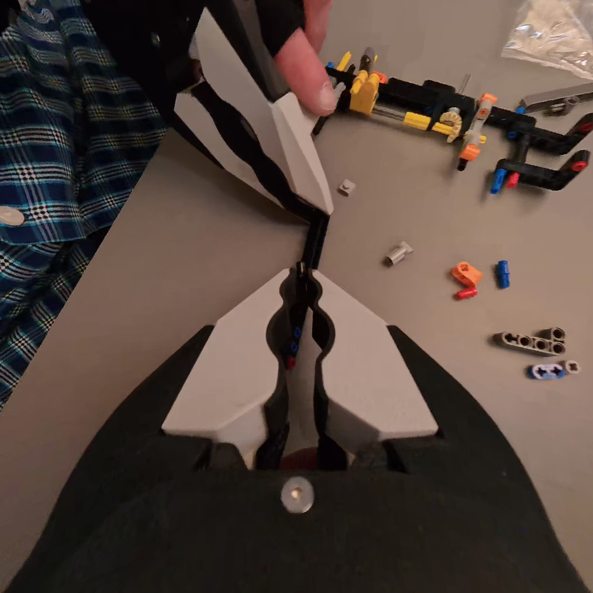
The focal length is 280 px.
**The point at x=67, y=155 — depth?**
17.0 centimetres.

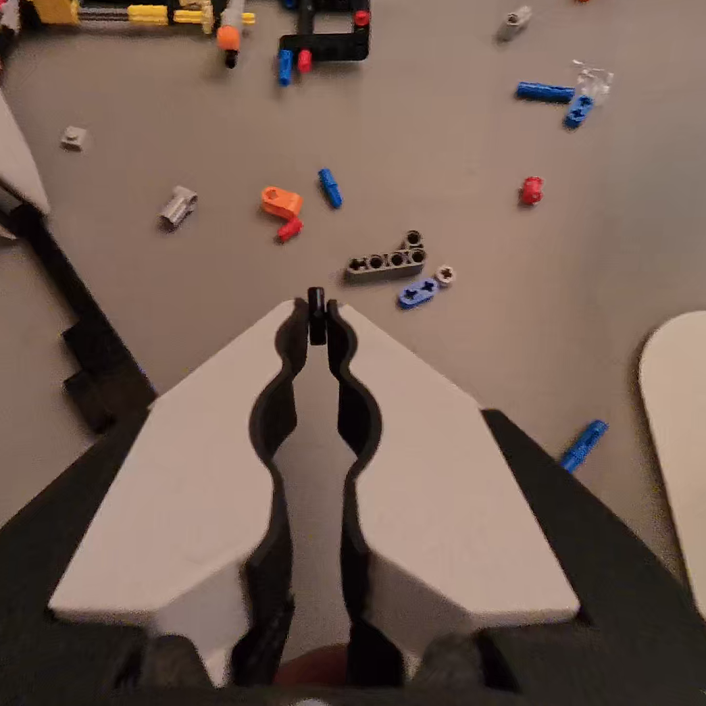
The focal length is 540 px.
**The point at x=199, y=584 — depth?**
6.4 centimetres.

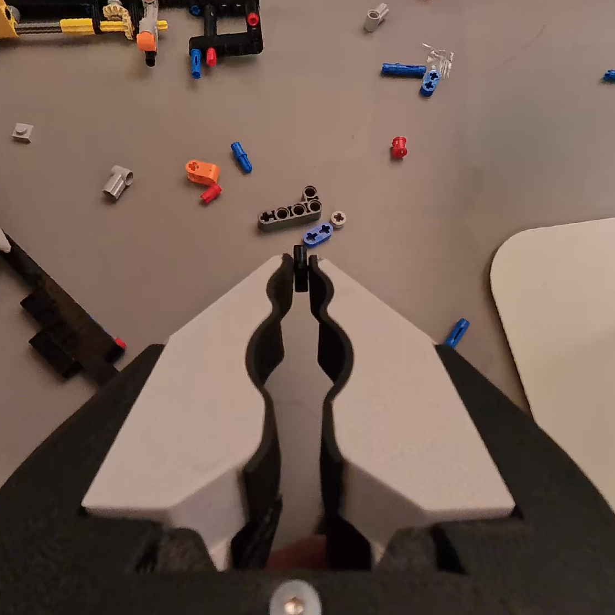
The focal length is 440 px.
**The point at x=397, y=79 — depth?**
24.6 centimetres.

